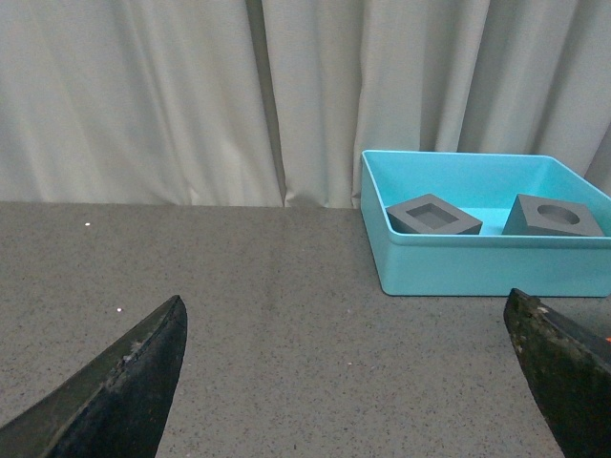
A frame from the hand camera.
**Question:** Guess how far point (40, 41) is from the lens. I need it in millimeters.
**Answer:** Point (40, 41) has a depth from the camera of 507 millimeters.

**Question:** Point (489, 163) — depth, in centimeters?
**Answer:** From the viewpoint of this photo, point (489, 163) is 63.0 centimeters away.

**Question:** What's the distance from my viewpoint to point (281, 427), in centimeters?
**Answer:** Point (281, 427) is at a depth of 33.8 centimeters.

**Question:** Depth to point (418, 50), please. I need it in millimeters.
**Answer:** The z-distance from the camera to point (418, 50) is 518 millimeters.

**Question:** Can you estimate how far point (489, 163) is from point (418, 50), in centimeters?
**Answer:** The segment joining point (418, 50) and point (489, 163) has a length of 23.1 centimeters.

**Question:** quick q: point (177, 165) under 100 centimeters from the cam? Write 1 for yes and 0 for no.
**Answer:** 1

